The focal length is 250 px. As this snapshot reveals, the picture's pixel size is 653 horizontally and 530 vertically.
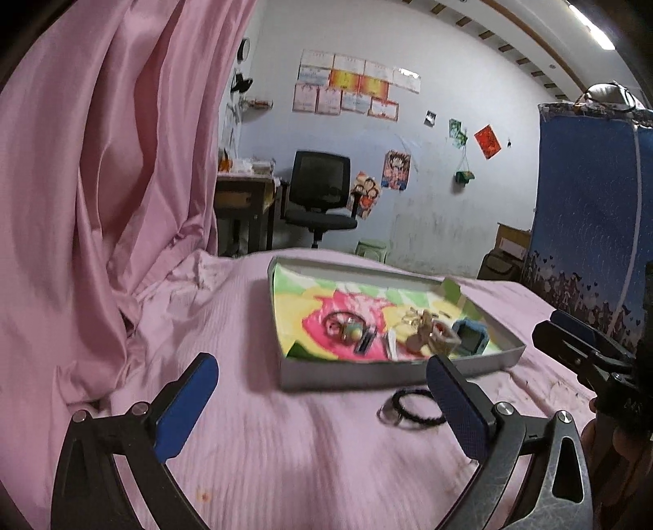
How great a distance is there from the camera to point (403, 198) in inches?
85.35

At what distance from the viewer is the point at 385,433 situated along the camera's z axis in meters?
0.152

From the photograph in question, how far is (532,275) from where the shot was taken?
3.744ft

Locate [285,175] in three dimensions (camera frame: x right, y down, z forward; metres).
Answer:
(-0.314, -0.914, 1.976)

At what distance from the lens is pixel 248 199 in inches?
37.21

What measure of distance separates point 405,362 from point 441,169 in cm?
248.5

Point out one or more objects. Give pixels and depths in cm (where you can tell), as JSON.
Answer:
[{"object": "bead", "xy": [347, 328], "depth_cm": 26.8}, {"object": "thin silvery ring", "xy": [389, 414]}, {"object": "blue starry cloth panel", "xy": [588, 228]}]

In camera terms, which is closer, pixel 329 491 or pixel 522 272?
pixel 329 491

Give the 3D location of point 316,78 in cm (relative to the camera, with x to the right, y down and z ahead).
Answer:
(-5.3, -180.8, 165.8)

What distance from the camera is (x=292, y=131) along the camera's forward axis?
183.6cm

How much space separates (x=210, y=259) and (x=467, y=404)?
77.3 centimetres

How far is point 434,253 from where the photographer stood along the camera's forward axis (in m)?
2.410

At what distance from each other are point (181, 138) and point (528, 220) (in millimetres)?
3624

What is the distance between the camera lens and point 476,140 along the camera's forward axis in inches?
77.72

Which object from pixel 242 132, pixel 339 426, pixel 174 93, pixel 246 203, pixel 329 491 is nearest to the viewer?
pixel 329 491

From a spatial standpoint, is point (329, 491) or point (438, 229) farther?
point (438, 229)

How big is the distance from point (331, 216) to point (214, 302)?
1521mm

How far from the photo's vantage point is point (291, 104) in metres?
1.739
